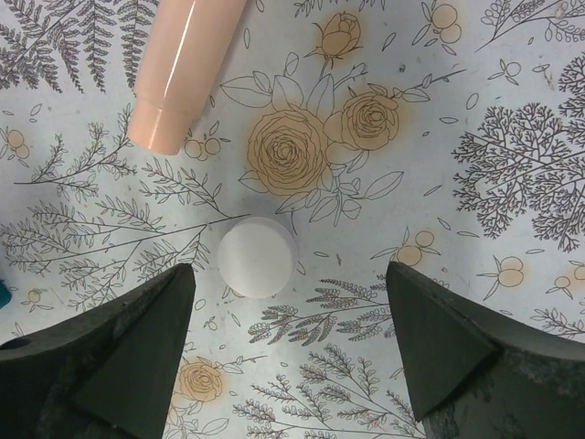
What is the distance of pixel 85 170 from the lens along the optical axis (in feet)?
0.70

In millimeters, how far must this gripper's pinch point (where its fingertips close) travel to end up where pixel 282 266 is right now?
43

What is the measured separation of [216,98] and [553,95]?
0.15 m

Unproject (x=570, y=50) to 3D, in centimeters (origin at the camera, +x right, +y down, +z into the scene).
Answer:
(11.4, -6.9, 16.2)

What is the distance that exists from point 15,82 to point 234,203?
0.14 m

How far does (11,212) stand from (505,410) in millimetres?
259

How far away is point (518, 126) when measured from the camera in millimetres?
171

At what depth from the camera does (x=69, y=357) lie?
0.222ft

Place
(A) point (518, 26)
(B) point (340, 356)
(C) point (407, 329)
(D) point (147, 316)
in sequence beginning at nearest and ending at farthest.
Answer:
(D) point (147, 316)
(C) point (407, 329)
(A) point (518, 26)
(B) point (340, 356)

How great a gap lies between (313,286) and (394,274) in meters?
0.07

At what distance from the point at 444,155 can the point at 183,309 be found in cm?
13.0

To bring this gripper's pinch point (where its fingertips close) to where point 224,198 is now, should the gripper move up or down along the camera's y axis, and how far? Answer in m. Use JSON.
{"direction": "up", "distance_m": 0.031}

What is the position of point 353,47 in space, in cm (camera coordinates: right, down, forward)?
(2.7, -7.7, 17.6)

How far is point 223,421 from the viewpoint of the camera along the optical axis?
231 millimetres

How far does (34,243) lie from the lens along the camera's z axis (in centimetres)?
22.9

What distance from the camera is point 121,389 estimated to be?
0.286 ft

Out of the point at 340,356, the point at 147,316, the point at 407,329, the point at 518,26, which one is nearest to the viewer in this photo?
the point at 147,316

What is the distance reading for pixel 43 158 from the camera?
21.6 cm

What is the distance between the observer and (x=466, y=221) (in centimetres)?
18.3

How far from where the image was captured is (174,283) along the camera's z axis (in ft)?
0.41

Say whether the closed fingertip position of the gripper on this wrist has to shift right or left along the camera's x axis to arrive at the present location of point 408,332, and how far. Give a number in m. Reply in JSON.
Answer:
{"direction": "right", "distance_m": 0.037}

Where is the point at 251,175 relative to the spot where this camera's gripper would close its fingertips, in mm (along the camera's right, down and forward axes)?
(-19, -42, 48)

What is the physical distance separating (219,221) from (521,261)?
0.15 metres

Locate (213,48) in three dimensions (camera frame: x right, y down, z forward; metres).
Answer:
(-0.033, -0.071, 0.165)

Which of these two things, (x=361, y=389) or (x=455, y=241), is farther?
(x=361, y=389)

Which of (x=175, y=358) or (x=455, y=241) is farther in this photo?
(x=455, y=241)

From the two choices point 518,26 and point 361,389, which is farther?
point 361,389
